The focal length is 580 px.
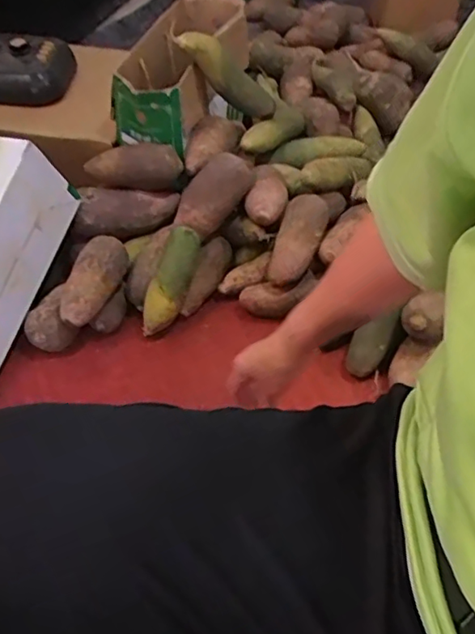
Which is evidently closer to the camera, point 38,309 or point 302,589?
point 302,589

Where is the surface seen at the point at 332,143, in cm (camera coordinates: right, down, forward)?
(18.0, -32.6, 111.7)

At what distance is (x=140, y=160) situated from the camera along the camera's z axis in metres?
0.976

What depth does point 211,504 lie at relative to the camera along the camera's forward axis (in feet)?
1.020

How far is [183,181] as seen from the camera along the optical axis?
1012 millimetres

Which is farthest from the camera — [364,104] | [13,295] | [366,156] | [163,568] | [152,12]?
[152,12]

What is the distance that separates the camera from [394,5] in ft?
4.674

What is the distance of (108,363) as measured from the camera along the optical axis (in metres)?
0.904

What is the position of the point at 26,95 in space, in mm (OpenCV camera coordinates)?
(-402, -420, 1135)

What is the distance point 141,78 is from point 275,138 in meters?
0.272

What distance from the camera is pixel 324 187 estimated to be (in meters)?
1.016

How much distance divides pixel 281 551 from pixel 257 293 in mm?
632

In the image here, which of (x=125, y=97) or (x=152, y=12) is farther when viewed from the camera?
(x=152, y=12)

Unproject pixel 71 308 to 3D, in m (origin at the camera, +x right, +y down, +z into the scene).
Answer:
(-0.245, -0.012, 0.855)

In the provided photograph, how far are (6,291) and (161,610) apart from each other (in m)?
0.674

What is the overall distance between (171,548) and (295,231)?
663mm

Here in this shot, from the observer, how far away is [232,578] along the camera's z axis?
298 millimetres

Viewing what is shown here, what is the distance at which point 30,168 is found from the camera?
2.806 ft

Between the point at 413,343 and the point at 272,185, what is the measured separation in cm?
33.5

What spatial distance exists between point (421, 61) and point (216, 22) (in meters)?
0.532

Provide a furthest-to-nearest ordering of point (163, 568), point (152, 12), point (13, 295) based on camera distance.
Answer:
point (152, 12) → point (13, 295) → point (163, 568)

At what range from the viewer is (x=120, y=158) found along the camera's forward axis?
38.52 inches

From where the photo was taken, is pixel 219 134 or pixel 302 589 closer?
pixel 302 589
